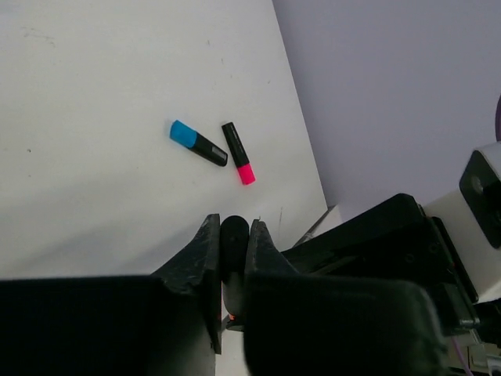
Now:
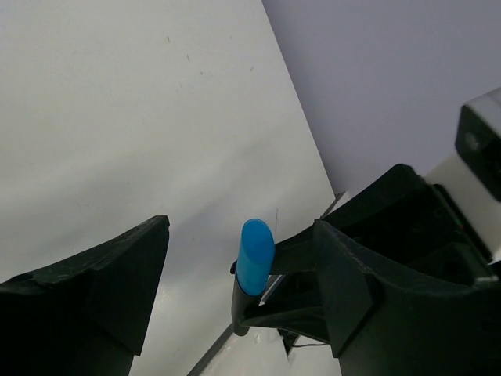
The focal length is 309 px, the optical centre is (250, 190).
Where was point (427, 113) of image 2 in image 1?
[414, 139]
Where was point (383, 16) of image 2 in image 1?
[384, 54]
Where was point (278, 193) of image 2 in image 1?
[283, 195]
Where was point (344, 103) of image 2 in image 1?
[343, 124]
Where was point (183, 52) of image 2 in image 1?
[219, 55]
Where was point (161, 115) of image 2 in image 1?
[199, 105]
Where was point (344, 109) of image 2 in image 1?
[343, 129]
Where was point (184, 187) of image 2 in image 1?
[211, 171]
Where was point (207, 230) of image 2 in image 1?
[226, 214]
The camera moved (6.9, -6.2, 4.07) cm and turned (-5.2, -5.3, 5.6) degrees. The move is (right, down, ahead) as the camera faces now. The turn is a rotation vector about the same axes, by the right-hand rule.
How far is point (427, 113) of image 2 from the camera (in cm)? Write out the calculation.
Match in image 1: (414, 139)
Lens distortion: small
Without the rotation = (414, 139) rotated by (5.2, 5.3, -5.6) degrees = (449, 87)
Parallax in y = 87 - 113 = -26 px
Pixels from centre = 87 - 190 = -103 px
Depth = (focal length × move down - pixels from centre × move ahead) / parallax = (309 × (-6.2) - (-103) × 4.07) / (-26) = (-1915.8 - (-419.21)) / (-26) = -1496.59 / (-26) = 57.6 cm
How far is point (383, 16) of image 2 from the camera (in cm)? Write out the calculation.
Match in image 1: (384, 54)
Lens distortion: small
Without the rotation = (384, 54) rotated by (5.2, 5.3, -5.6) degrees = (410, -4)
Parallax in x = 410 - 383 = 27 px
Pixels from centre = 410 - 250 = 160 px
Depth = (focal length × move right - pixels from centre × move ahead) / parallax = (309 × 6.9 - 160 × 4.07) / 27 = (2132.1 - 651.2) / 27 = 1480.9 / 27 = 54.8 cm
